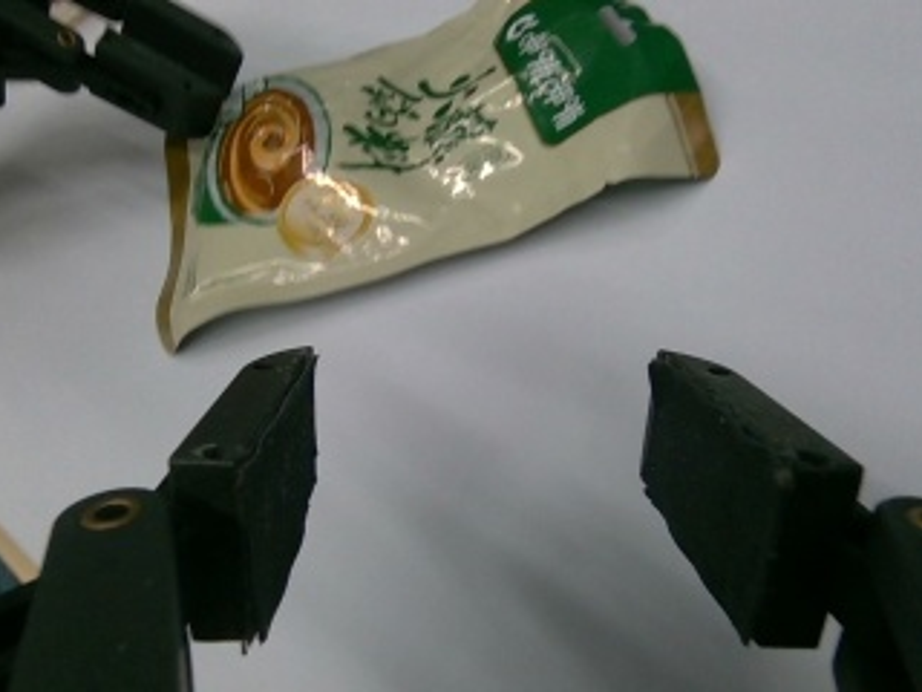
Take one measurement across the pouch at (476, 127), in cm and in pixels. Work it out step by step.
True size ≈ 18.1 cm
Edge pixels: (170, 226), (688, 59)
Size in the image = √((688 - 170)² + (226 - 59)²) = 544 px
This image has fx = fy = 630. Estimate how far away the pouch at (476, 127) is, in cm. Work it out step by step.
Depth = focal length × true size / size in the image = 630 × 18.1 / 544 = 21.0 cm
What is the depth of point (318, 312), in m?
0.187
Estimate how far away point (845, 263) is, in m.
0.151
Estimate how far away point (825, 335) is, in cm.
14.3
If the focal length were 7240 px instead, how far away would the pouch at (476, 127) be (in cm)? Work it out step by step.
Depth = focal length × true size / size in the image = 7240 × 18.1 / 544 = 240.9 cm
